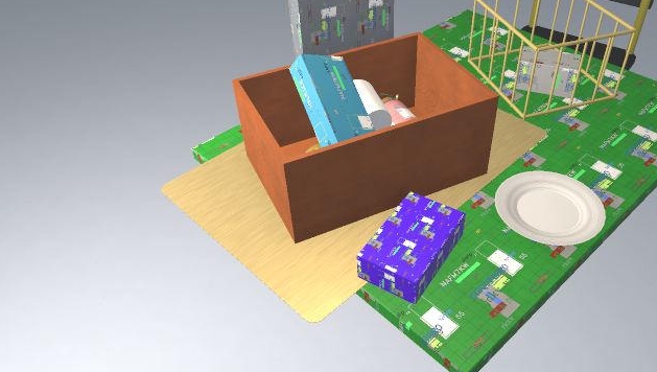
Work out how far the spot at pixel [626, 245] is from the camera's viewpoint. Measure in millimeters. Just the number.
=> 1946
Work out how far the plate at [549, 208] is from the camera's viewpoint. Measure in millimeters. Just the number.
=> 962
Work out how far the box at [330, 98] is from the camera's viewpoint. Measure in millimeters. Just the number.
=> 922
